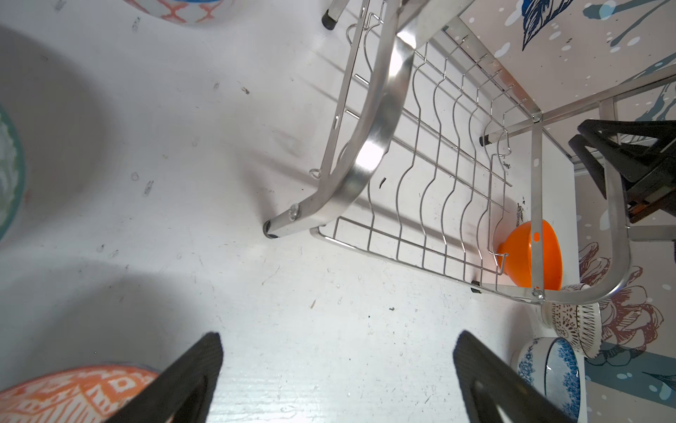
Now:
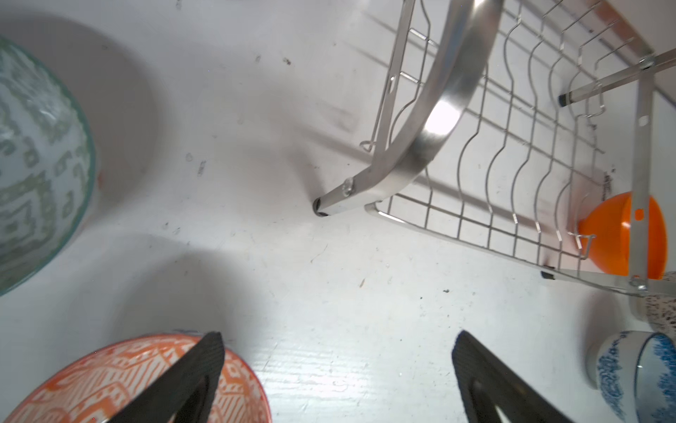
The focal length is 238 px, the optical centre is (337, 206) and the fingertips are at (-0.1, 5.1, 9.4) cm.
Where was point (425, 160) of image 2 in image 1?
[354, 191]
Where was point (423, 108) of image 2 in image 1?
[356, 144]
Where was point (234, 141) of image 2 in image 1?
[186, 162]
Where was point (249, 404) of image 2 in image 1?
out of view
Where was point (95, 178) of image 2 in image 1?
[22, 196]
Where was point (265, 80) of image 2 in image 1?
[222, 107]
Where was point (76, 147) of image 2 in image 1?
[1, 162]
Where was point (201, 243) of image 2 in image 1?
[142, 266]
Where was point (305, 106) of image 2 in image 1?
[261, 133]
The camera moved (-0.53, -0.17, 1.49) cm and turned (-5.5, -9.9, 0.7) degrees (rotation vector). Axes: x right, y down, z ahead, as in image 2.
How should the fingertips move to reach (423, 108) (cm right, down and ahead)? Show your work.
In image 1: (356, 144)
Lens distortion: small
Without the rotation = (356, 144) rotated by (5.5, 9.9, -0.7) degrees = (399, 116)
Disparity in x = 399 - 423 = -24 px
Pixels from centre = 399 - 337 = 62 px
Depth = (focal length · move right - pixels from centre · move ahead) / disparity = (238 · (-0.53) - 62 · 1.49) / (-24) = (-126.14 - 92.38) / (-24) = -218.52 / (-24) = 9.1 cm
Right of the camera ≈ 3.3 cm
Down from the camera ≈ -3.5 cm
From the fingertips = (right, down, depth) - fingertips = (3.3, -3.5, 9.1) - (-0.1, 5.1, 9.4) = (3.4, -8.6, -0.3) cm
If I closed now, would that point be between the fingertips? no
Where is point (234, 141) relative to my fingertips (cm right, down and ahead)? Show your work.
In image 1: (186, 162)
Lens distortion: small
Without the rotation = (186, 162) rotated by (5.5, 9.9, -0.7) degrees = (235, 144)
Disparity in y = 144 - 141 = 3 px, too small to triangulate
Depth ≈ 18.4 cm
Right of the camera ≈ -7.9 cm
Down from the camera ≈ -4.7 cm
From the fingertips = (right, down, depth) - fingertips = (-7.9, -4.7, 18.4) - (-0.1, 5.1, 9.4) = (-7.8, -9.8, 9.0) cm
If I closed now, would that point be between the fingertips? no
